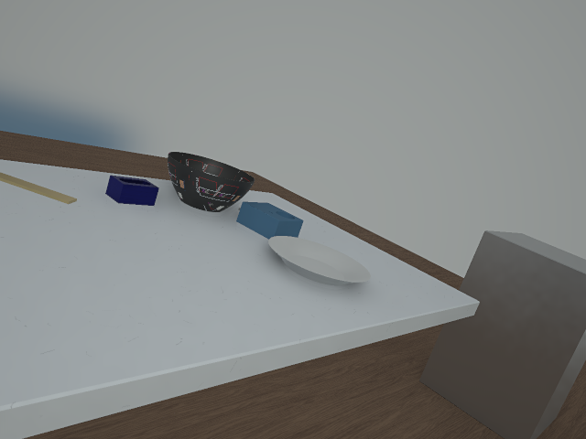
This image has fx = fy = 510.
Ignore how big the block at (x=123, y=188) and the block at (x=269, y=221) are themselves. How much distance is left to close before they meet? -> 5.7 inches.
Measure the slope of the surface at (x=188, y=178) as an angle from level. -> 69°.
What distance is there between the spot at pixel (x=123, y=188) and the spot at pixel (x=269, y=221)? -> 9.3 inches.
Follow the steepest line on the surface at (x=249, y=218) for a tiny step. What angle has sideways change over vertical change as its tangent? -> 0°.
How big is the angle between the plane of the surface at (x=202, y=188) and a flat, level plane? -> 64°.
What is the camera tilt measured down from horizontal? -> 12°.
